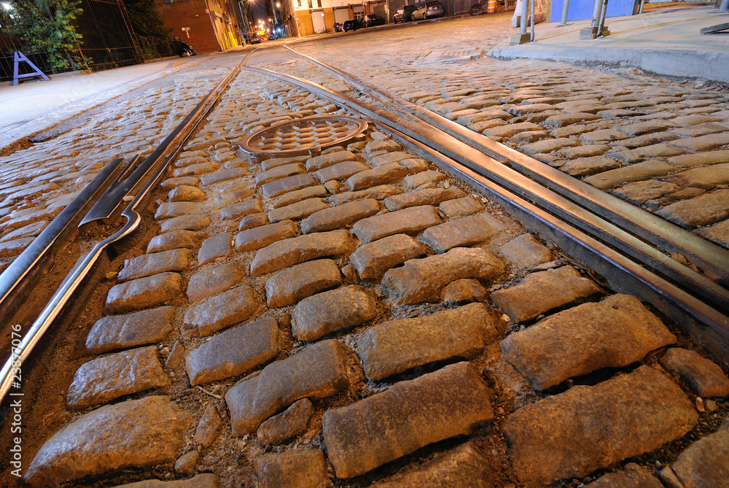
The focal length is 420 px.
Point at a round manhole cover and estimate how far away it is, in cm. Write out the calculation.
Pixel: (302, 135)
Edges: (240, 145), (367, 125)
Span in the image = sqrt((367 - 240)^2 + (145 - 125)^2) = 129 px
Real span: about 69.0 cm
Depth = focal length * real span / span in the image = 420 * 69.0 / 129 = 224.7 cm
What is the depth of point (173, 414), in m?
0.85
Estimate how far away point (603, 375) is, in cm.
82.8
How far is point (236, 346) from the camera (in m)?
0.96
